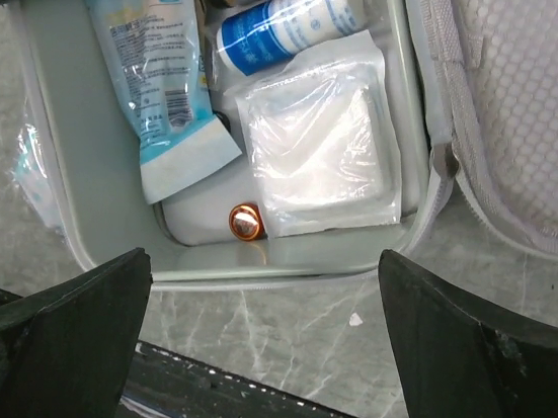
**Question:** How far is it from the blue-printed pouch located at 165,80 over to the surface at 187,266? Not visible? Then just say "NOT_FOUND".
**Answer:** around 121 mm

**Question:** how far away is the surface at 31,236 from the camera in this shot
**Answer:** around 415 mm

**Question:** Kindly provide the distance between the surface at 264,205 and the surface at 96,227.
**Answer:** around 121 mm

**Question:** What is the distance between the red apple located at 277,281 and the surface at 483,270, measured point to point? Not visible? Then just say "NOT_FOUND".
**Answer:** NOT_FOUND

